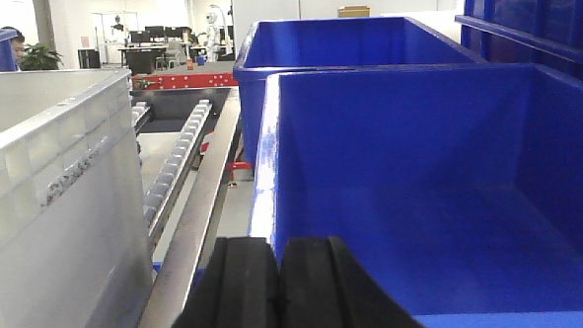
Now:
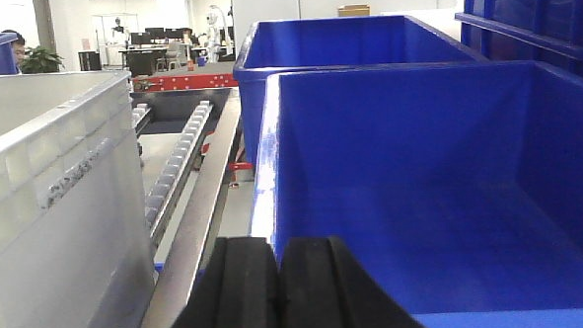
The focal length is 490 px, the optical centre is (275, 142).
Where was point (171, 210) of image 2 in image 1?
[169, 209]
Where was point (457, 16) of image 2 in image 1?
[457, 18]
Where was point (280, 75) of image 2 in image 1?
[280, 75]
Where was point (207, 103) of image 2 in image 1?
[207, 102]
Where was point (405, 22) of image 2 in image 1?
[405, 23]
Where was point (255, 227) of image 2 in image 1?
[255, 227]
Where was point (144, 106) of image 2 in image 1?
[143, 104]
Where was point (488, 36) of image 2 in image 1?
[488, 38]
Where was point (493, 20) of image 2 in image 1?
[493, 22]
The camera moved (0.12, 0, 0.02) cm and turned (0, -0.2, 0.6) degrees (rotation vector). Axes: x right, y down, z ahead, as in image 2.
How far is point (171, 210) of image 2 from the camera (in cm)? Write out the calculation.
Same point in image 1: (169, 209)
Lens distortion: small
Without the rotation = (169, 209) rotated by (0, 0.2, -0.6) degrees = (171, 210)
Shift in x = 171 - 171 = 0 px, too small to triangulate
Depth by eye ≈ 69.8 cm
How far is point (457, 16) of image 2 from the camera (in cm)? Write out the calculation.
Same point in image 1: (457, 18)
Lens distortion: small
Without the rotation = (457, 18) rotated by (0, 0.2, -0.6) degrees = (458, 16)
Shift in x = 458 - 457 = 1 px, too small to triangulate
Depth by eye ≈ 97.4 cm
